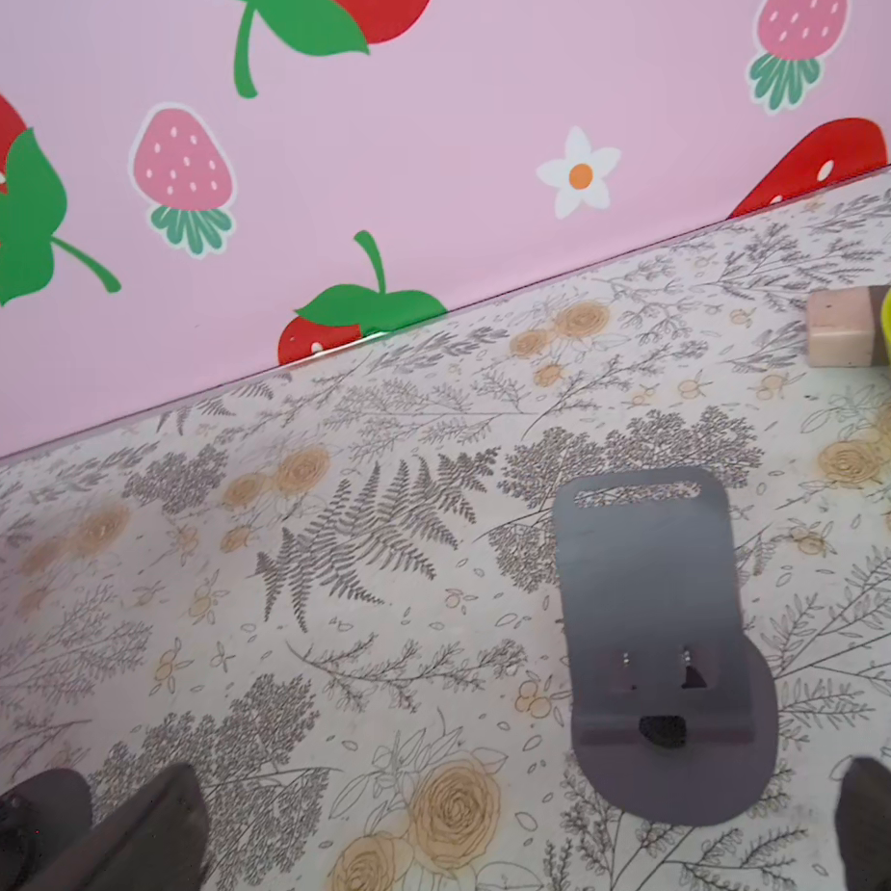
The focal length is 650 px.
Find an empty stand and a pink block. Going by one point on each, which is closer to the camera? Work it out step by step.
Empty stand: at (649, 630), depth: about 21.7 cm
Pink block: at (845, 325), depth: about 35.5 cm
Depths: 21.7 < 35.5
Closer: empty stand
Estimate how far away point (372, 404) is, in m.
0.460
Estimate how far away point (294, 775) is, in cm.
29.2
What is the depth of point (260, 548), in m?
0.393
